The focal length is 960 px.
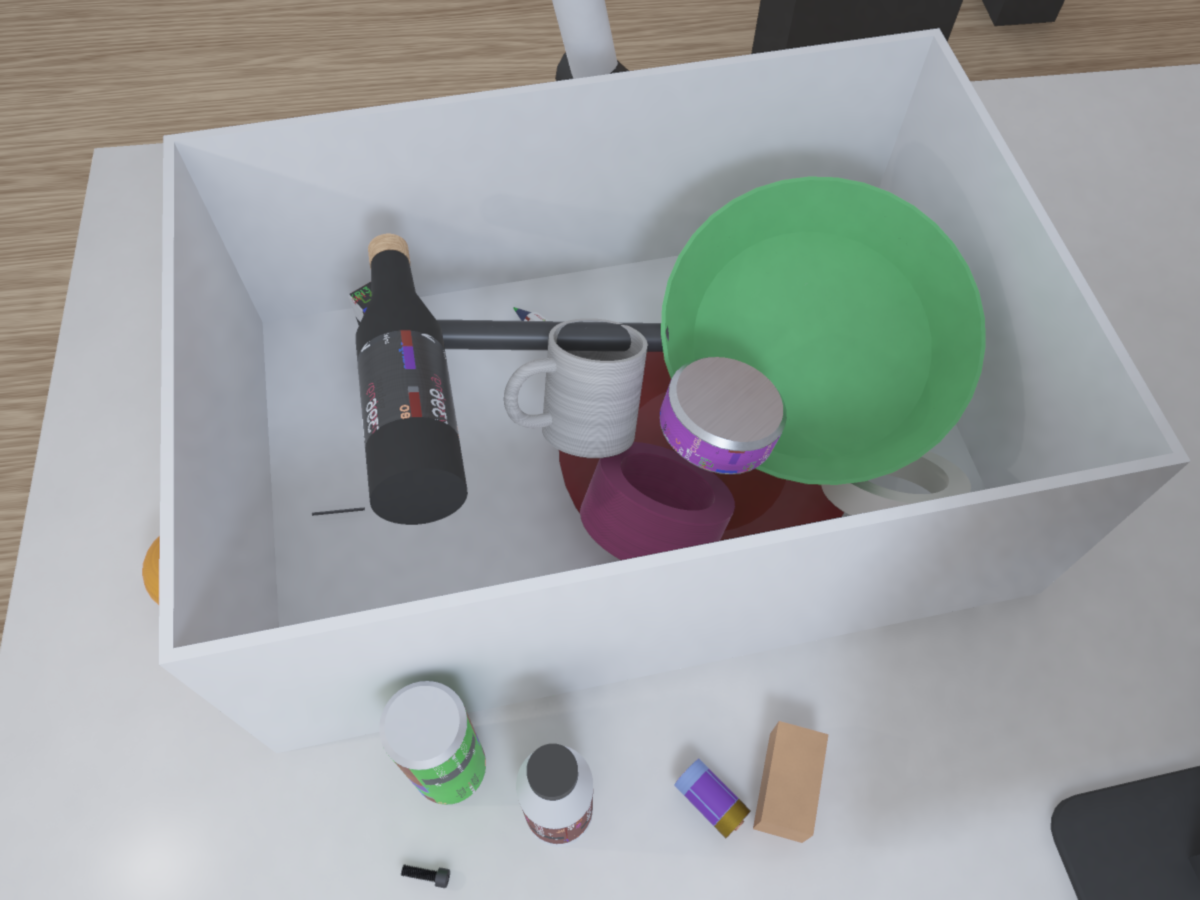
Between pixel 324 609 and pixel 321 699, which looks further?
pixel 324 609

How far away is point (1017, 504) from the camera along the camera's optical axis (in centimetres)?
57.8

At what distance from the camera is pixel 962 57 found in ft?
6.64

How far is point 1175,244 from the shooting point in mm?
948

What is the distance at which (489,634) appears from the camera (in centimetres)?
57.9

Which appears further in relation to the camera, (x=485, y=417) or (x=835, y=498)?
(x=485, y=417)

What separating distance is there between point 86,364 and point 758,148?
2.053 ft

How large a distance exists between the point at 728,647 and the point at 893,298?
30.3cm

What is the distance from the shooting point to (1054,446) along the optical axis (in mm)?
701

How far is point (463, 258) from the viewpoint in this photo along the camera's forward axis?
2.855ft

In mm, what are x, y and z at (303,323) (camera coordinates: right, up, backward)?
(-273, 116, -887)

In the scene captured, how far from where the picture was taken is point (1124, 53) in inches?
80.07

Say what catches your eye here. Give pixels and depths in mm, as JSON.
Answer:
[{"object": "battery", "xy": [712, 798], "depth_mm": 666}, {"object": "block", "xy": [791, 782], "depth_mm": 659}]

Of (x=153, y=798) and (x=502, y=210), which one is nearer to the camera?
(x=153, y=798)

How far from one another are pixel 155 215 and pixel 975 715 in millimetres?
870

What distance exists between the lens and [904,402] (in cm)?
74.6

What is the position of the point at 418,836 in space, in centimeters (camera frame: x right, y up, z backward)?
(-12.7, -27.1, -67.6)

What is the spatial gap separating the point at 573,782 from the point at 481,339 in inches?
12.43
